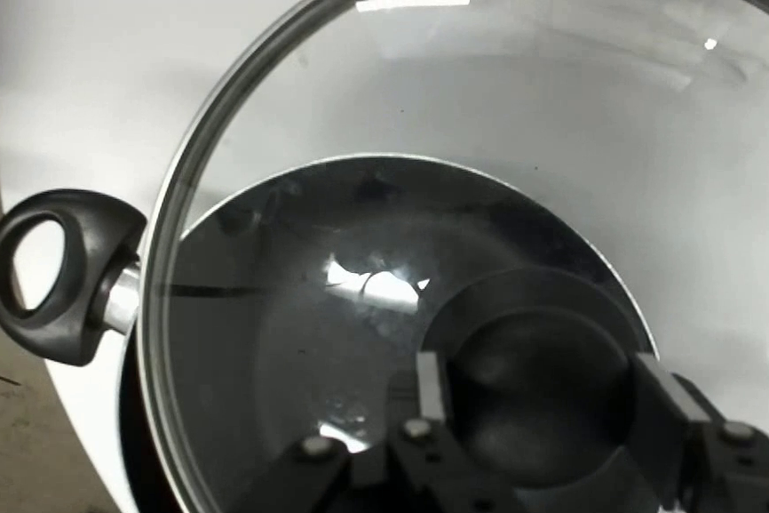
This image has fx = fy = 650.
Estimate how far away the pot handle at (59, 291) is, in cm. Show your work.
Physical size ≈ 8.0 cm
Endpoints: (53, 361), (69, 189)
Size in the image = √((69 − 53)² + (361 − 189)²) = 173 px
Distance = focal length × physical size ÷ size in the image = 650 × 8.0 ÷ 173 = 30.1 cm
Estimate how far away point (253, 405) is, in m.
0.240
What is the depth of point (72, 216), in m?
0.286
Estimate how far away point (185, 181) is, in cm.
23.0
